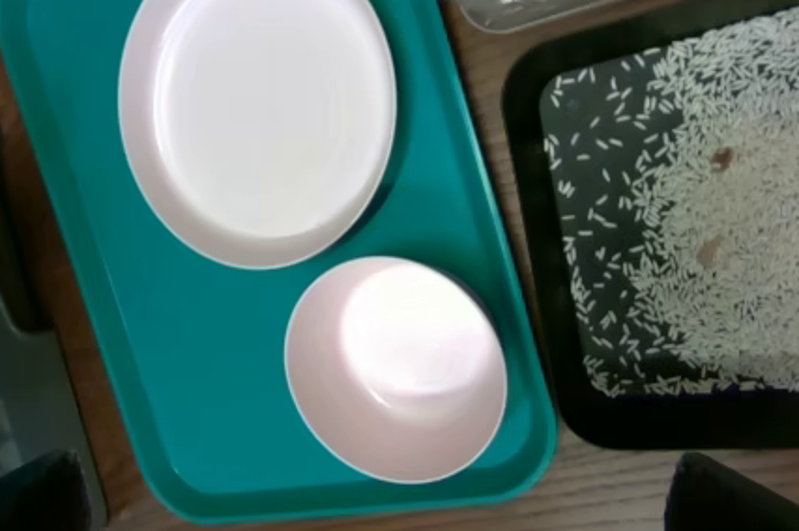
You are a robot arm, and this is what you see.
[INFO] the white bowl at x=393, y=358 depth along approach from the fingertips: 23 cm
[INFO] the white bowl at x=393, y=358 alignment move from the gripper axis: 1 cm right, 13 cm down
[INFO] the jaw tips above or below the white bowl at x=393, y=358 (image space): below
